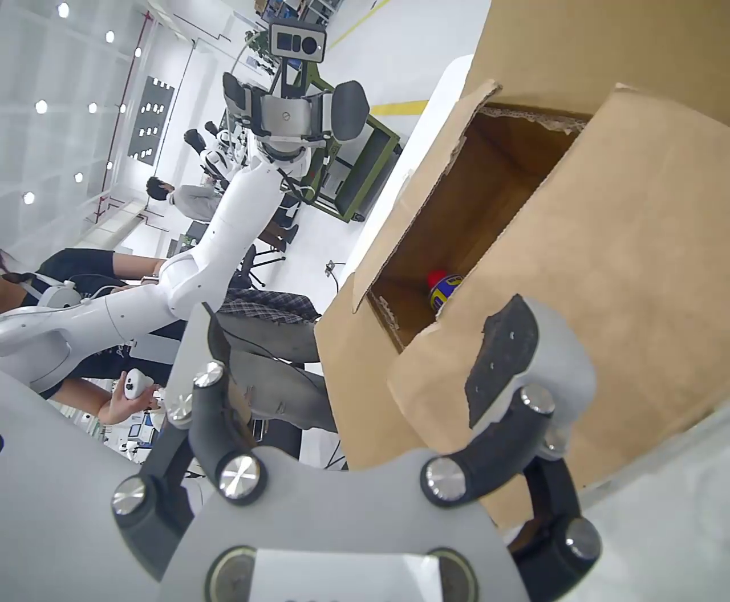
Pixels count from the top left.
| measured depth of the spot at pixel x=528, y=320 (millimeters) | 79 |
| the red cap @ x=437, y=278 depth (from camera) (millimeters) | 406 |
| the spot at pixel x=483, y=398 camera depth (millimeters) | 81 |
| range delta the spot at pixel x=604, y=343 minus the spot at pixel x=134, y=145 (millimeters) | -4830 |
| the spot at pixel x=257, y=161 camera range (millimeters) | 393 |
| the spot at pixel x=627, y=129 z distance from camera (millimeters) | 115 |
